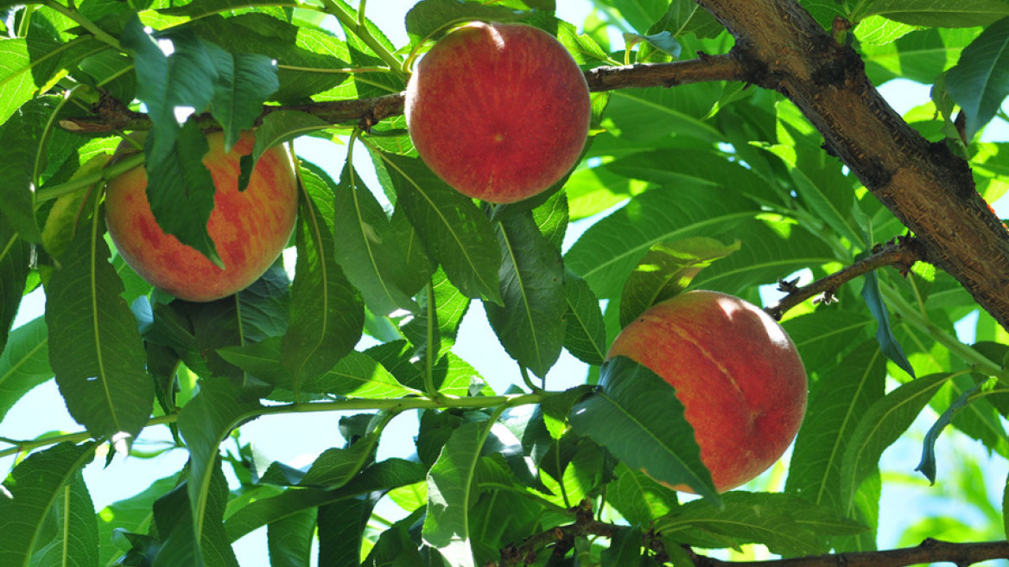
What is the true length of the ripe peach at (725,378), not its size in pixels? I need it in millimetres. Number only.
71
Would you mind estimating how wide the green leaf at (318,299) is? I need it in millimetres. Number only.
26
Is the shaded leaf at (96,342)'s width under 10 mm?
No.
